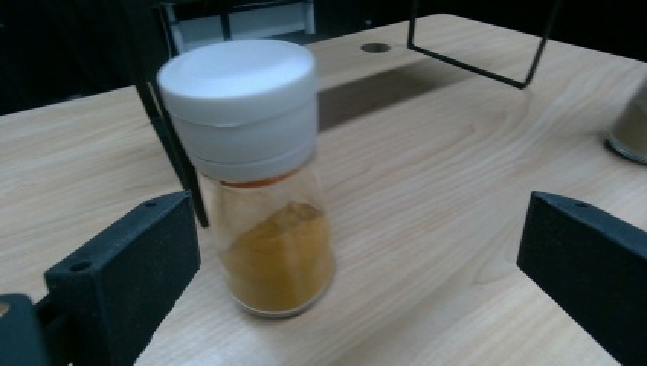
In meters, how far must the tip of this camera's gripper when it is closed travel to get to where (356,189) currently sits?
0.11

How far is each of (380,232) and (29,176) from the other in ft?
0.83

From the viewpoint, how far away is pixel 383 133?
0.27m

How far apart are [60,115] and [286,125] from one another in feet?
1.03

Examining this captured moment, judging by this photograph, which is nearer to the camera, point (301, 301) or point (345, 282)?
point (301, 301)

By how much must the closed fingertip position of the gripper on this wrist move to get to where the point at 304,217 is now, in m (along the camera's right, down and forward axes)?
(-0.017, 0.007, 0.016)

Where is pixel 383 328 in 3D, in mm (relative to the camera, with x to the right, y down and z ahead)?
(28, 67, 150)

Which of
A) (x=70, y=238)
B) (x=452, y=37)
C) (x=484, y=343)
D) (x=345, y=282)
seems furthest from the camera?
(x=452, y=37)

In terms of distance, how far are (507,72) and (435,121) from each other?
149mm

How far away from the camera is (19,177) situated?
236mm

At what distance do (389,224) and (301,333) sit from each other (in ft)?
0.27

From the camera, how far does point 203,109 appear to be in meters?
0.09

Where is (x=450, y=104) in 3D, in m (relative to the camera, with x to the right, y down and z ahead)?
(0.122, -0.074, 0.311)

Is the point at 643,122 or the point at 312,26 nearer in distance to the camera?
the point at 643,122

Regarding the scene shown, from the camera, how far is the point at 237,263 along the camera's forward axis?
13.3 centimetres

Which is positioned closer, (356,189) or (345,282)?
(345,282)

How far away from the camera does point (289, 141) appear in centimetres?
10.3

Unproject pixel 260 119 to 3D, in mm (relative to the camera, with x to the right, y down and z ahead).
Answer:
(-17, -18, 94)

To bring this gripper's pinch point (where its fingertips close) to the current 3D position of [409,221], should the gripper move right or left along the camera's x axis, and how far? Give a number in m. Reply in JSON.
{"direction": "right", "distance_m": 0.042}

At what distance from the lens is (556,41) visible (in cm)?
43.9

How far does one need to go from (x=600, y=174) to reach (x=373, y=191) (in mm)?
163

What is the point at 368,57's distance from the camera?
40.5cm

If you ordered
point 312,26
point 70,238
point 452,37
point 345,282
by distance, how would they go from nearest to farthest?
point 345,282 → point 70,238 → point 452,37 → point 312,26

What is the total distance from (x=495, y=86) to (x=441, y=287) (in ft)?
0.85

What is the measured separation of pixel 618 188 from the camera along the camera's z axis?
0.22 m

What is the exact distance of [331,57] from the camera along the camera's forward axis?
40.8cm

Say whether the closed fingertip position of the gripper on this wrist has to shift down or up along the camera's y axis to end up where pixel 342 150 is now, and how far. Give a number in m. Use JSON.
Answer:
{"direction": "up", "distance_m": 0.032}
